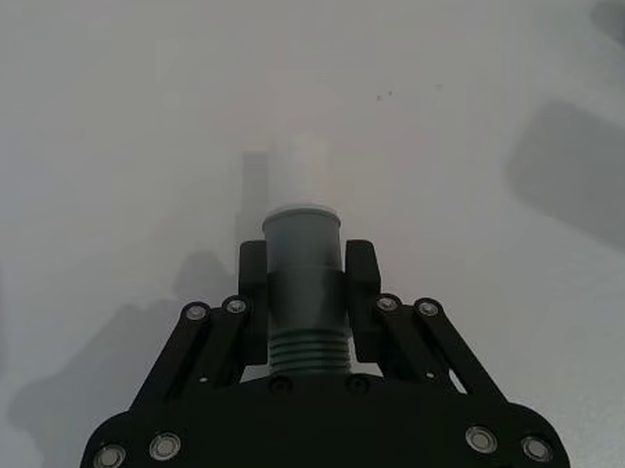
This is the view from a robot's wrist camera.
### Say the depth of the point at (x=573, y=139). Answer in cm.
about 22.3cm

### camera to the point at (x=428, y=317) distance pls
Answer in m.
about 0.149m

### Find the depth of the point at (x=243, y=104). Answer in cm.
about 22.3cm

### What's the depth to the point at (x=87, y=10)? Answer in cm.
about 23.8cm

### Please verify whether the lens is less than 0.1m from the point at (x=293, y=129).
no

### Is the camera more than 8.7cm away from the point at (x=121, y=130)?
yes

